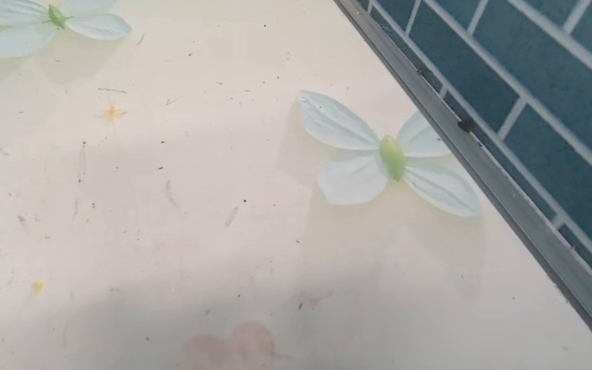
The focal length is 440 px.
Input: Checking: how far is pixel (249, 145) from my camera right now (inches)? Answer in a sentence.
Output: That's 9.8 in.
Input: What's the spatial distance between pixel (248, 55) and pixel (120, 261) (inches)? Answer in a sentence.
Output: It's about 6.4 in.
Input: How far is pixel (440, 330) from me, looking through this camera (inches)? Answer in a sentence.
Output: Its depth is about 8.0 in.
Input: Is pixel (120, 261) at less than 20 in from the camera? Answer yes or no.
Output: yes
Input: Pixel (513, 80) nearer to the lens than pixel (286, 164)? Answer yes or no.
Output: no
